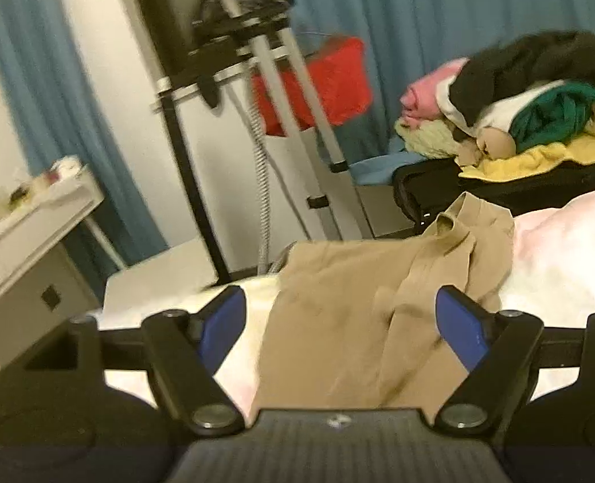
Is the spot at pixel [61, 75] nearer to the camera than the red bag, or the other way round? Write "NOT_FOUND" for anything that's not in the picture. The red bag
